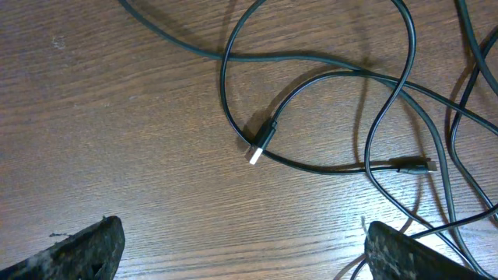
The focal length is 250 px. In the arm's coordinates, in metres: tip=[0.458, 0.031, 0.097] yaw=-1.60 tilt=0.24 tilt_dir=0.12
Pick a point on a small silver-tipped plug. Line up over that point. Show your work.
Small silver-tipped plug: pixel (261, 146)
Going straight down, the gripper lands at: (252, 161)
Error right in the picture ≈ 0.007 m
Error up in the picture ≈ 0.011 m
Picture right, in the arm's axes = (cos(yaw), sin(yaw)) = (cos(-1.60), sin(-1.60)) = (-0.029, -1.000)
Picture up, in the arm's axes = (-sin(yaw), cos(yaw)) = (1.000, -0.029)
Move = error right * picture right + error up * picture up = 0.007 * (-0.029, -1.000) + 0.011 * (1.000, -0.029) = (0.011, -0.007) m
New position = tip + move = (0.458, 0.031) + (0.011, -0.007) = (0.469, 0.024) m
Distance to move = sqrt(0.011^2 + (-0.007)^2) = 0.013 m
Lined up before moving (within 0.02 m)? 0.013 < 0.02, so yes
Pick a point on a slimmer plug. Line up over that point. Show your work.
Slimmer plug: pixel (414, 165)
Going straight down, the gripper lands at: (252, 161)
Error right in the picture ≈ 0.122 m
Error up in the picture ≈ -0.001 m
Picture right, in the arm's axes = (cos(yaw), sin(yaw)) = (cos(-1.60), sin(-1.60)) = (-0.029, -1.000)
Picture up, in the arm's axes = (-sin(yaw), cos(yaw)) = (1.000, -0.029)
Move = error right * picture right + error up * picture up = 0.122 * (-0.029, -1.000) + (-0.001) * (1.000, -0.029) = (-0.005, -0.122) m
New position = tip + move = (0.458, 0.031) + (-0.005, -0.122) = (0.453, -0.091) m
Distance to move = sqrt((-0.005)^2 + (-0.122)^2) = 0.122 m
Lined up before moving (within 0.02 m)? 0.122 >= 0.02, so no
